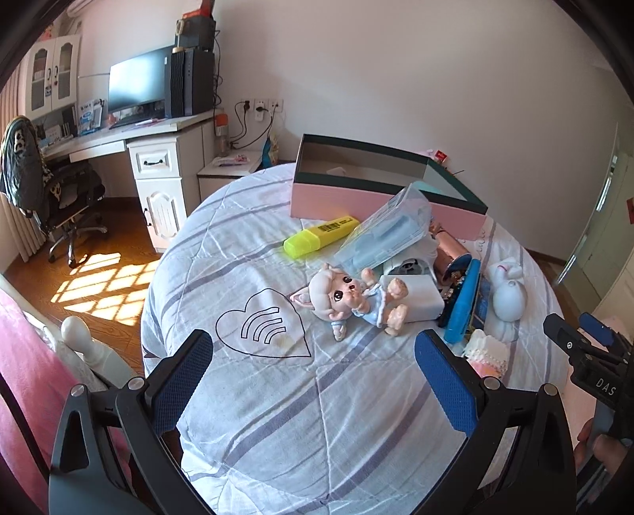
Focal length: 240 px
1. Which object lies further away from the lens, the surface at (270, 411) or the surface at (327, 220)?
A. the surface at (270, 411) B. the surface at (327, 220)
B
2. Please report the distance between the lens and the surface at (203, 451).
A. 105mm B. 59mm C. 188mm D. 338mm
A
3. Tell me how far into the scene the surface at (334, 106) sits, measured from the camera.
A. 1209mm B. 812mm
A
